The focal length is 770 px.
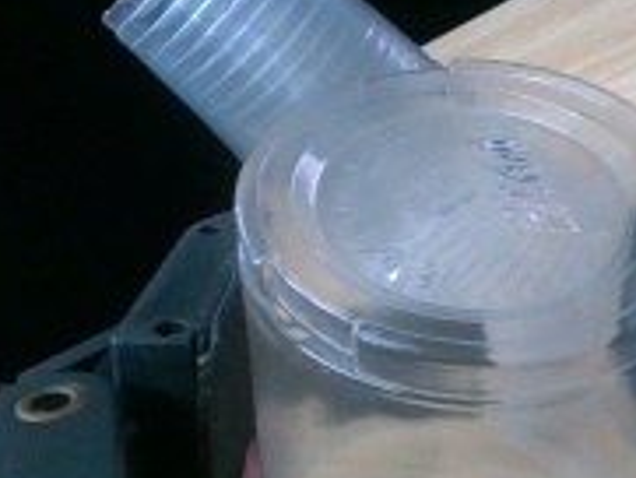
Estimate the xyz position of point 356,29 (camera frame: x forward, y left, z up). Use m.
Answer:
(0.198, -0.010, 0.054)

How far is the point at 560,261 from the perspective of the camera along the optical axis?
0.247ft

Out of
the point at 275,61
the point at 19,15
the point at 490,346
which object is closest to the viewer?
the point at 490,346

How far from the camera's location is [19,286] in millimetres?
1038

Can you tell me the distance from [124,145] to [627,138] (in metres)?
1.05

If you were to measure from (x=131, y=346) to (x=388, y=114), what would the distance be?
42 mm

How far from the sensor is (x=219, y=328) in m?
0.08

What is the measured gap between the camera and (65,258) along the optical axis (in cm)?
106.2

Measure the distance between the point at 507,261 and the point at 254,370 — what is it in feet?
0.10

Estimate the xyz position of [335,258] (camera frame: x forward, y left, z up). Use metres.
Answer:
(0.078, -0.002, -0.002)

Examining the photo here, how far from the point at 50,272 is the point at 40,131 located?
7.39 inches

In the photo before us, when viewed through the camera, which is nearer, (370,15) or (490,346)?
(490,346)

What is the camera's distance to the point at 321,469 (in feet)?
0.27

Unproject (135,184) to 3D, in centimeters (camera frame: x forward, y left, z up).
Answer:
(109.5, 25.4, 7.7)

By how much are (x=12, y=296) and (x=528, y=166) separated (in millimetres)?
1045

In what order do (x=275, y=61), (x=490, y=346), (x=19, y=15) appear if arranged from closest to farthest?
(x=490, y=346)
(x=275, y=61)
(x=19, y=15)

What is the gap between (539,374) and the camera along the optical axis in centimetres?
7.1

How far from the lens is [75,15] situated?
1.04 meters

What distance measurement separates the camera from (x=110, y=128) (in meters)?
1.07

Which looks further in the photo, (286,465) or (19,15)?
(19,15)

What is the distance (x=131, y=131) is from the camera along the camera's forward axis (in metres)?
1.09

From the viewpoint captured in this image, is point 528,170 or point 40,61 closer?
point 528,170

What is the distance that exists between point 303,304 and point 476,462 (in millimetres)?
24
